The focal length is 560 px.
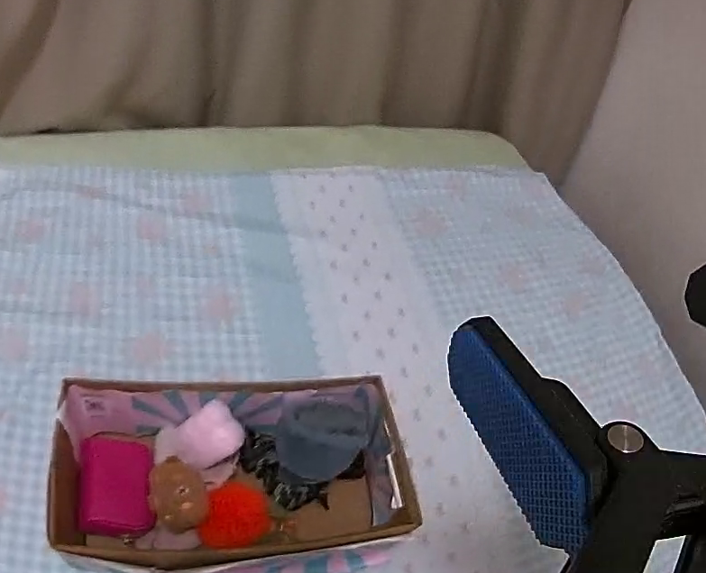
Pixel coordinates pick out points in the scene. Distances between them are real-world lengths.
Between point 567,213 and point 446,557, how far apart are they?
659 mm

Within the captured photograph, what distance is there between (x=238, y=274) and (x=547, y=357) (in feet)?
1.475

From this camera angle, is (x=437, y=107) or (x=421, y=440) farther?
(x=437, y=107)

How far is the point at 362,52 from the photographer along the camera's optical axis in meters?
0.955

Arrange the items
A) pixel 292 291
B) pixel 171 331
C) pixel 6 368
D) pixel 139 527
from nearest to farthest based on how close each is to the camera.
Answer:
pixel 139 527, pixel 6 368, pixel 171 331, pixel 292 291

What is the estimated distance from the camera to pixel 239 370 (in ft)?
2.132

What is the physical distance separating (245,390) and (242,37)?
2.078 feet

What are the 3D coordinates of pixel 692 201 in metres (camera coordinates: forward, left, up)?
(0.874, -0.633, 0.110)

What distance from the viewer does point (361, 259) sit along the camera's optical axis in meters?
0.813

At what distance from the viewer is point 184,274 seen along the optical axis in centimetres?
72.2

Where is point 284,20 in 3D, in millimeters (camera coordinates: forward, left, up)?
(860, 105, 449)

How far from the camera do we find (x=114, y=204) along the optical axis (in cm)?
76.4

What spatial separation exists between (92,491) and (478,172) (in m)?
0.812

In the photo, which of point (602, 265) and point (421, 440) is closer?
point (421, 440)

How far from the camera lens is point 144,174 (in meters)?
0.817

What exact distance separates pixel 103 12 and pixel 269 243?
1.496ft

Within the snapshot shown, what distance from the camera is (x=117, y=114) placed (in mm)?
877

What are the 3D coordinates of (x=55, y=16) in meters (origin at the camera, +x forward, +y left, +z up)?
(0.714, 0.467, 0.424)

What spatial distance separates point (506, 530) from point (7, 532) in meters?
0.522

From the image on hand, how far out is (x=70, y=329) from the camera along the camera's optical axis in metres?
0.618

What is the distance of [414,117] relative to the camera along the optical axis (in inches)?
44.06

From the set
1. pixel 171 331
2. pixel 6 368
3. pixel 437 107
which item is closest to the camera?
pixel 6 368

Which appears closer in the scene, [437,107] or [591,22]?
[591,22]
